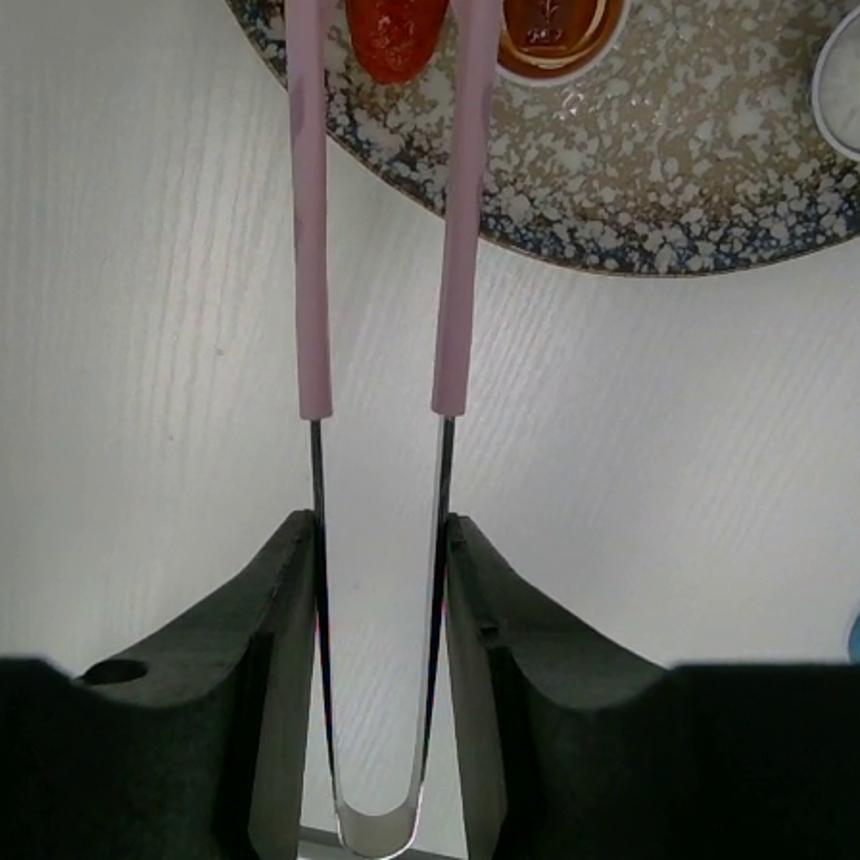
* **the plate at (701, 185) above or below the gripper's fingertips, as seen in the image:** above
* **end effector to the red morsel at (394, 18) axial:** 120 mm
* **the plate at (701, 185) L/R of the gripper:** right
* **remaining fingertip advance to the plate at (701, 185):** 121 mm
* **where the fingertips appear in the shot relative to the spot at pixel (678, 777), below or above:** above
